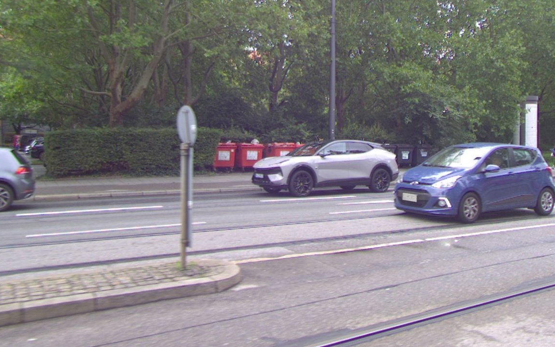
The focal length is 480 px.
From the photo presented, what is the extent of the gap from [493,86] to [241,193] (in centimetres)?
2379

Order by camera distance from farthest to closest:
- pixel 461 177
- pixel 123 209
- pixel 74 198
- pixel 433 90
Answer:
pixel 433 90 > pixel 74 198 > pixel 123 209 > pixel 461 177

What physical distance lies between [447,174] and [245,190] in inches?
271

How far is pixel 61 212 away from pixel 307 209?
16.3ft

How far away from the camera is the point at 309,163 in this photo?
14137 millimetres

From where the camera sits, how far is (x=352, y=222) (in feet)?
27.9

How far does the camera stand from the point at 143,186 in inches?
592

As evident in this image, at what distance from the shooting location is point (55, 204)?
11050 mm

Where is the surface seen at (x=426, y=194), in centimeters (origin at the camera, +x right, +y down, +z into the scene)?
(290, 38, 929)

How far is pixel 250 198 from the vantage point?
40.6ft

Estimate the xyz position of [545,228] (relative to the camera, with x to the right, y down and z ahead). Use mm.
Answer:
(4422, 873, 7959)

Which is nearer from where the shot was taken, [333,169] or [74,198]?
[74,198]

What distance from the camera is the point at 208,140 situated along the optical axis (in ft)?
65.9

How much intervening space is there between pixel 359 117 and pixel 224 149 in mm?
13540

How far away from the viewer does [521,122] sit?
1225 inches

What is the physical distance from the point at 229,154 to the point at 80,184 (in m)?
8.00

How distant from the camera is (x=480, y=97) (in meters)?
27.3

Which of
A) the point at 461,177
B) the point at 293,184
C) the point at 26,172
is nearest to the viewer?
the point at 461,177

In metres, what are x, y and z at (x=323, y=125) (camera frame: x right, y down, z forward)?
(2.81, -2.81, 28.71)

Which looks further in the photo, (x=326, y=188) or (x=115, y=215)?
(x=326, y=188)

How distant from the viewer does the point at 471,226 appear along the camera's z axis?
8256 mm

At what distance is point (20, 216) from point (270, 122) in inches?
699

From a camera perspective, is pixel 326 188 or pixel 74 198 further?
pixel 326 188
